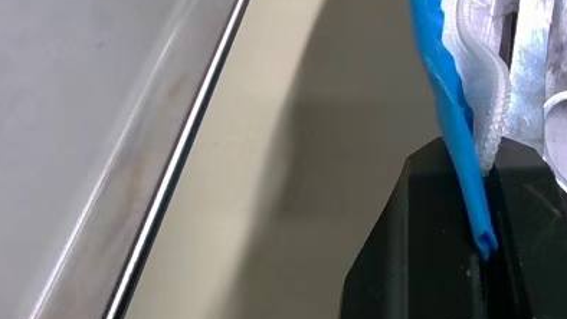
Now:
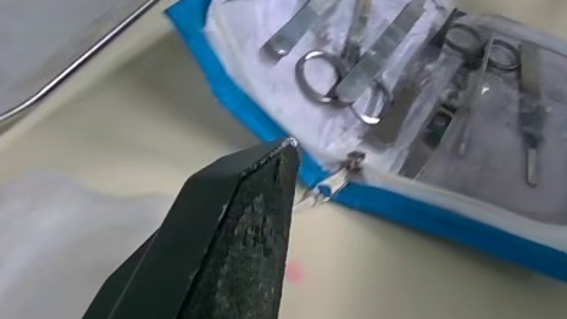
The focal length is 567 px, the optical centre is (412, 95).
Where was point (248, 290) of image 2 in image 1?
on the gripper
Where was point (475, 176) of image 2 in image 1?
out of view
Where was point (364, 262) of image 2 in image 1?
out of view
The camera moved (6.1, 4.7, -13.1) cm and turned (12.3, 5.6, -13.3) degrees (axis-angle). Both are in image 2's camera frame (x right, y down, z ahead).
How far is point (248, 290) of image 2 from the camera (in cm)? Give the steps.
Match in image 1: it moves with the camera, so can't triangulate
Depth ≈ 7.4 cm
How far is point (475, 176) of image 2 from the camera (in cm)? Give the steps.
Match in image 1: out of view, so can't triangulate
Depth ≈ 23.6 cm
